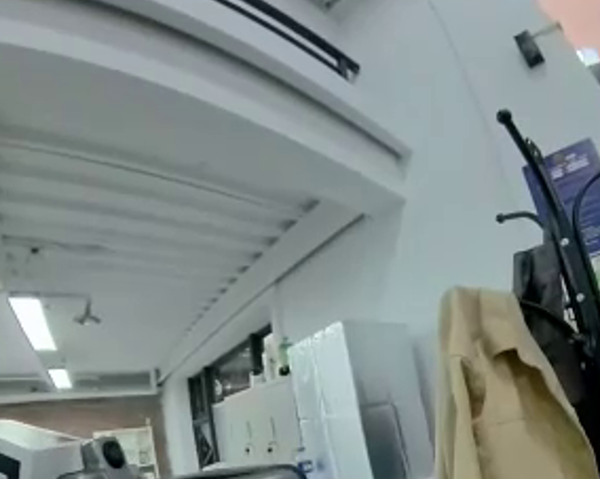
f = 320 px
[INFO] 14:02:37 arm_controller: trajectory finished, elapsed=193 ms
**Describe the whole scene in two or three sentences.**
This is a tilted view looking up inside a bright indoor space with white walls and an upper level with a dark railing. Garments hang on a black stand at the right, and pale cabinets stand against the wall near the bottom centre. Rectangular lights shine from the ceiling at the left.

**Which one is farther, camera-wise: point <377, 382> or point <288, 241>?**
point <288, 241>

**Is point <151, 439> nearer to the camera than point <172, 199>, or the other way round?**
point <172, 199>

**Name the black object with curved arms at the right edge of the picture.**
A coat stand

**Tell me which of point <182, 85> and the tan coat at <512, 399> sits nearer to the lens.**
the tan coat at <512, 399>

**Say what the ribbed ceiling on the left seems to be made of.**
It seems to be made of corrugated metal sheeting painted white.

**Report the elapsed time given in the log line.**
193 ms

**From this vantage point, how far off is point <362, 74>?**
8 ft

